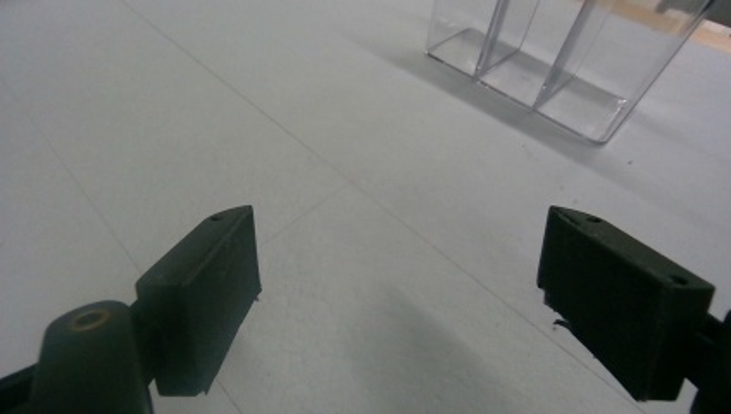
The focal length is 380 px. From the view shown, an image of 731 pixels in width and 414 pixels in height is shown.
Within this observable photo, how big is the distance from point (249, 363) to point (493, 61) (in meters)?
0.21

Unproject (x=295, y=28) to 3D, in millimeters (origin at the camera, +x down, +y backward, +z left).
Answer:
(-128, -268, 50)

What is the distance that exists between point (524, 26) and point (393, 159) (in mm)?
104

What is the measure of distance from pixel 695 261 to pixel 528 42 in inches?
5.33

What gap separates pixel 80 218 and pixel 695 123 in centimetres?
33.5

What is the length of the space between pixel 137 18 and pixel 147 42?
4.0 centimetres

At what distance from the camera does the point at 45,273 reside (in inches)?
5.66

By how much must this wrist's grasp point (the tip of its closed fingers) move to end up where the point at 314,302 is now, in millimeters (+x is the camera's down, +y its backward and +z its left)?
(30, -31, 28)

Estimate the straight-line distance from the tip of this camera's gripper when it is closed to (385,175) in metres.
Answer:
0.08

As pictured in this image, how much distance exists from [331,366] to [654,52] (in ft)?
0.65

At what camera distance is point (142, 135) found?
19.2 centimetres

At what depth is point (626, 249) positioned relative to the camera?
0.246 ft

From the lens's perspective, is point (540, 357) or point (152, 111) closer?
point (540, 357)

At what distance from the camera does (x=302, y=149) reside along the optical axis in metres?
0.19

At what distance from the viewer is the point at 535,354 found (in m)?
0.14

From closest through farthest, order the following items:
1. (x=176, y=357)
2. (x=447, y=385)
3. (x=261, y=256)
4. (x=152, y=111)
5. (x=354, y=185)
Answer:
(x=176, y=357)
(x=447, y=385)
(x=261, y=256)
(x=354, y=185)
(x=152, y=111)

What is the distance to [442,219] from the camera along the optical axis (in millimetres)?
171

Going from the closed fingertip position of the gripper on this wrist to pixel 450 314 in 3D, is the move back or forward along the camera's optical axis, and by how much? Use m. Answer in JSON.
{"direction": "forward", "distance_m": 0.031}

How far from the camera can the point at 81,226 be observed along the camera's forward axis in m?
0.16

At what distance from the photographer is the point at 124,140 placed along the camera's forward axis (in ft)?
0.62

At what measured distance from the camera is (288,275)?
0.15m

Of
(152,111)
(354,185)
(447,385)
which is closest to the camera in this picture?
(447,385)

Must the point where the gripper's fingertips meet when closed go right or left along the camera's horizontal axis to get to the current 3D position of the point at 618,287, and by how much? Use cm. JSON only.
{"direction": "right", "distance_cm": 4.1}

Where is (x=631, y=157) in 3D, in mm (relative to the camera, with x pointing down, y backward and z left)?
(-27, -205, -147)

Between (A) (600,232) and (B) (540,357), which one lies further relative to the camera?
(B) (540,357)

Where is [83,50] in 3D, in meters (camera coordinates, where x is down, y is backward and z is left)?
(-0.099, -0.237, 0.179)
